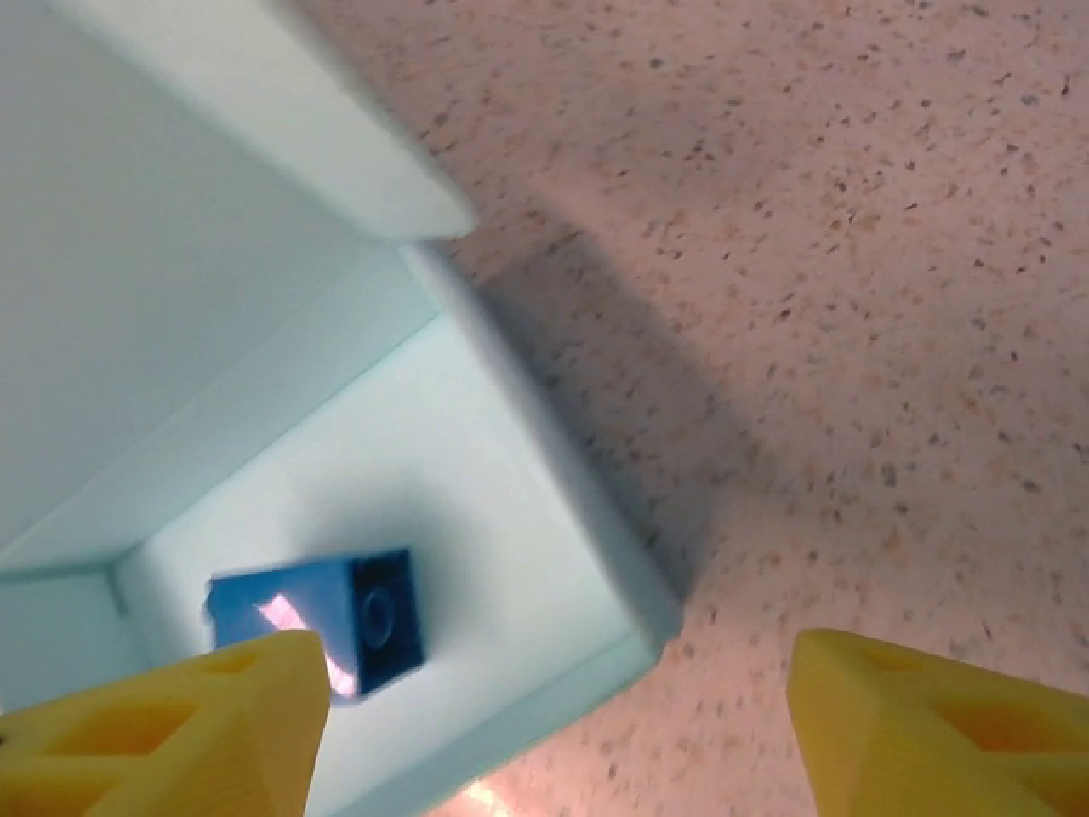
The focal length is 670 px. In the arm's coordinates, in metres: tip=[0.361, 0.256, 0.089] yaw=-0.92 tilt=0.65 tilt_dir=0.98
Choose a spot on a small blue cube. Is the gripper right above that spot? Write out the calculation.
Small blue cube: at (358, 599)
Where the gripper would land: (628, 599)
Gap right in the image ≈ -0.059 m
Gap up in the image ≈ 0.001 m
Image right, in the arm's axes = (cos(yaw), sin(yaw)) = (cos(-0.92), sin(-0.92)) = (0.606, -0.796)
Image up, in the arm's axes = (-sin(yaw), cos(yaw)) = (0.796, 0.606)
Move = gap right × image right + gap up × image up = -0.059 × (0.606, -0.796) + 0.001 × (0.796, 0.606) = (-0.035, 0.048) m
Goal = tip + move = (0.361, 0.256) + (-0.035, 0.048) = (0.326, 0.304) m
Distance to move = √((-0.035)² + 0.048²) = 0.059 m
Lined up (within 0.02 m)? 0.059 ≥ 0.02, so no
